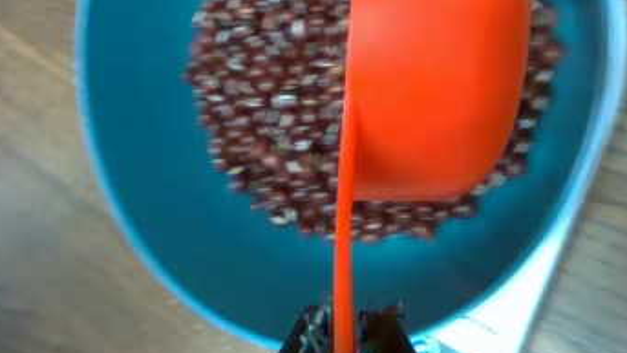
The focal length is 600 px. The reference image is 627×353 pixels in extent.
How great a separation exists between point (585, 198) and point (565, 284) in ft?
0.113

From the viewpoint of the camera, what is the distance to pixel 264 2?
21.5 centimetres

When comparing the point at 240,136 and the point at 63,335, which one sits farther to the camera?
the point at 63,335

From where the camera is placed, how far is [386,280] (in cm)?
18.9

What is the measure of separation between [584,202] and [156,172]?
15.7cm

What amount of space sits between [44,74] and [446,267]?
302mm

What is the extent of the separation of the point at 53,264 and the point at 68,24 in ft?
0.489

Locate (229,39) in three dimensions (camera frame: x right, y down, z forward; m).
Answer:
(-0.031, -0.051, 0.221)

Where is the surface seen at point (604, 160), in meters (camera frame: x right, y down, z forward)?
(0.108, -0.006, 0.211)

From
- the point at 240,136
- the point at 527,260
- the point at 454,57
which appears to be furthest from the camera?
the point at 240,136

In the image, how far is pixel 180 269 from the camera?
19.5 centimetres

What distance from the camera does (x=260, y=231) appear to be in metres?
0.217

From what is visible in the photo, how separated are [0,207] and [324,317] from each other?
1.277 feet

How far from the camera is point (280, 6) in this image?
211mm

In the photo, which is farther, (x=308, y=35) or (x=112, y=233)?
(x=112, y=233)

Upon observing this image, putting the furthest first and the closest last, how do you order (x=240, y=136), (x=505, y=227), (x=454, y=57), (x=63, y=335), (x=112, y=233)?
(x=63, y=335)
(x=112, y=233)
(x=240, y=136)
(x=505, y=227)
(x=454, y=57)

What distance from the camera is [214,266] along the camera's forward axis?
0.200 m

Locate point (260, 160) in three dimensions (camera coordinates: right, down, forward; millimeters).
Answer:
(-19, -6, 217)

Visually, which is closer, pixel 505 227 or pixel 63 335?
pixel 505 227

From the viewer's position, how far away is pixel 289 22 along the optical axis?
210 mm

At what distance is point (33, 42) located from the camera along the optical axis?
38.1 cm

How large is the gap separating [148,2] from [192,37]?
0.022 m

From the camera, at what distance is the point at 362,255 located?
206 millimetres
